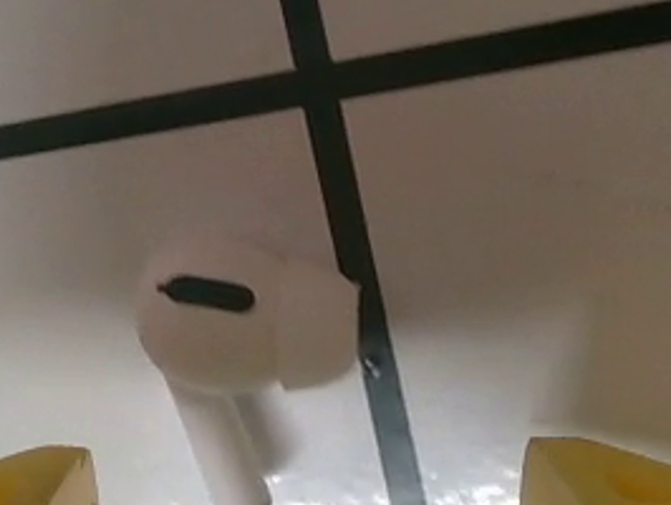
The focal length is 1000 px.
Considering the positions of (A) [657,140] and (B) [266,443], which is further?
(B) [266,443]

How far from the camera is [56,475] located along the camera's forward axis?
83 mm

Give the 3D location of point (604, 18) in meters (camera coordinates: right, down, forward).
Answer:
(0.025, -0.022, 0.091)

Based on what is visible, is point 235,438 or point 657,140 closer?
point 657,140

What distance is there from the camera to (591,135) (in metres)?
0.10

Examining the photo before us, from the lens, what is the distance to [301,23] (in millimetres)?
97

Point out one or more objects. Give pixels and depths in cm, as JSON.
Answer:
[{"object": "earbud", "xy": [240, 329], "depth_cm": 10.8}]

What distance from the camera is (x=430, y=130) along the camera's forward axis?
0.323 ft

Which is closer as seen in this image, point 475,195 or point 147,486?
point 475,195

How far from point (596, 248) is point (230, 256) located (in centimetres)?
3.8

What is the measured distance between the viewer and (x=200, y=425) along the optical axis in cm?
11.5

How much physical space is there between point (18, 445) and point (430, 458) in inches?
1.96

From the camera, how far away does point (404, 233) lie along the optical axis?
0.336ft

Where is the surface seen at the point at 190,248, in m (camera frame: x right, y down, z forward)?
(-0.016, -0.001, 0.109)

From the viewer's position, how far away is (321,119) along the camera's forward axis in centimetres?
10.0

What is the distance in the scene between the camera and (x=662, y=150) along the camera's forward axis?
0.309 ft

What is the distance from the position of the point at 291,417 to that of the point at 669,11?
0.190ft
